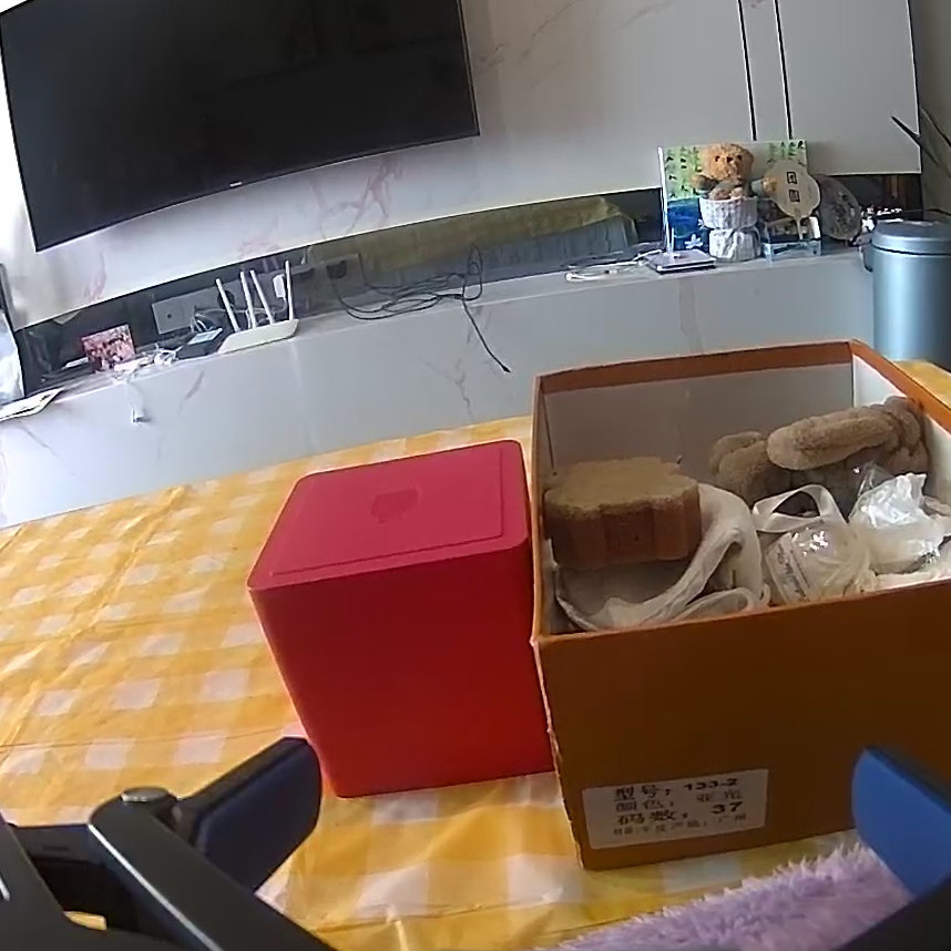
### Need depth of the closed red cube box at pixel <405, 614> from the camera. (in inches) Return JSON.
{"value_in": 12.6}

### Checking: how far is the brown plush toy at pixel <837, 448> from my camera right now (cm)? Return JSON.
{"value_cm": 40.1}

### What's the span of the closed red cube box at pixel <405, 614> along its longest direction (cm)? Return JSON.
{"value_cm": 15.6}

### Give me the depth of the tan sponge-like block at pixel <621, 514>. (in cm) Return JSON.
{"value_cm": 38.2}

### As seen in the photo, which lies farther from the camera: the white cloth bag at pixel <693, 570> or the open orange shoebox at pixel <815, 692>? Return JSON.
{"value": "white cloth bag"}

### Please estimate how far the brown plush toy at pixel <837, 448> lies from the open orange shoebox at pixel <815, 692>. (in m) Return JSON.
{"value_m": 0.168}

